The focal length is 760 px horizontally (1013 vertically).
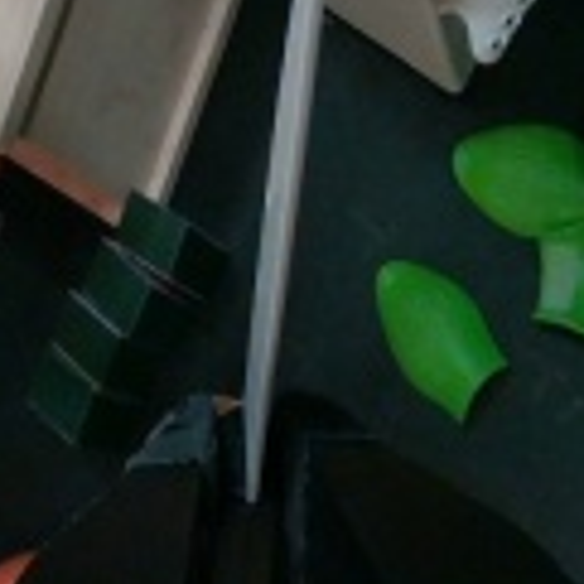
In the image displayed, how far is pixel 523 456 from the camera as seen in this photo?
28.7 centimetres

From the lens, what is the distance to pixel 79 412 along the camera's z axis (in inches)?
12.80

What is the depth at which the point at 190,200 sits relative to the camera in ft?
1.190

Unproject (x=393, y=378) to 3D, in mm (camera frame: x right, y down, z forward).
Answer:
(40, 26, 309)

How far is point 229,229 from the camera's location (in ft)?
1.152

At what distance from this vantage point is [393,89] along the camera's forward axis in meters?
0.332

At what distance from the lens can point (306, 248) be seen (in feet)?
1.098

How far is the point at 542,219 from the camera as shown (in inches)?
11.56

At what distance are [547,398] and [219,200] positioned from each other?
0.157m

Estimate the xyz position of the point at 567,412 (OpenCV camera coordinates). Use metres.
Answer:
(0.099, 0.033, 0.284)

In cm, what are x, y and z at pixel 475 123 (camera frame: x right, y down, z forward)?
(7.2, -5.0, 31.5)

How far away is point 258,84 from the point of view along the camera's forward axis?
0.359 metres

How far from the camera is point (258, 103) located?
0.357 metres
